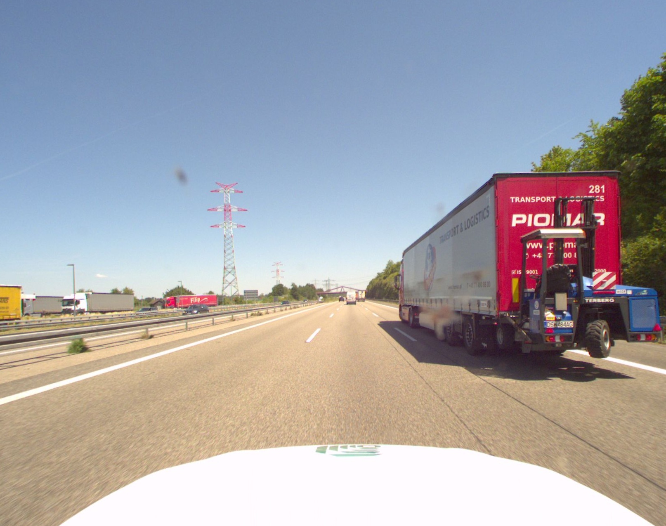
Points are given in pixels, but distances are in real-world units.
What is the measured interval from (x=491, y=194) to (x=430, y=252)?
6.45m

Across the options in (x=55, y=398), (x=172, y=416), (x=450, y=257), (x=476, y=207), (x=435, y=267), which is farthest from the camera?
(x=435, y=267)

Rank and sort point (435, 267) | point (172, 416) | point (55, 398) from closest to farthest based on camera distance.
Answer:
point (172, 416) < point (55, 398) < point (435, 267)

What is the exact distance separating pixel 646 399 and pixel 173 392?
281 inches

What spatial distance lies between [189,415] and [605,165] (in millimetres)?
8023

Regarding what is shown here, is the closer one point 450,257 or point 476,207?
point 476,207

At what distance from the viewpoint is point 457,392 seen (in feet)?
20.3

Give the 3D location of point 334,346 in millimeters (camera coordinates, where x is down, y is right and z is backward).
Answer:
(2612, 63, -12446)

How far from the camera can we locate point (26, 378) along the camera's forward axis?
311 inches

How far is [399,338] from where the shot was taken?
14.5 metres

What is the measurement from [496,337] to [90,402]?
773 cm

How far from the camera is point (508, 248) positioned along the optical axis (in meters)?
7.60

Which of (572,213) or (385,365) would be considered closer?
(572,213)

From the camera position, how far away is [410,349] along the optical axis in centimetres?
1160

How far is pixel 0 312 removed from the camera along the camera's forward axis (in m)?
34.2

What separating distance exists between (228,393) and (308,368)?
2.55 metres

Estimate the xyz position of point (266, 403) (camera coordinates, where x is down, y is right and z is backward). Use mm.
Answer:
(2007, -947, -5670)

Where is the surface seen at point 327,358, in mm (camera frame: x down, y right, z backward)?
(2393, -140, -9908)

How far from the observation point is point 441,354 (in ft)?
34.0

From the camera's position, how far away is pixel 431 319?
14.8 meters

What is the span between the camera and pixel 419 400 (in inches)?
224

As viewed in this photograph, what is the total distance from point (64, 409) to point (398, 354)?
734cm

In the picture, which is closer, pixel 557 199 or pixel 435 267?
pixel 557 199
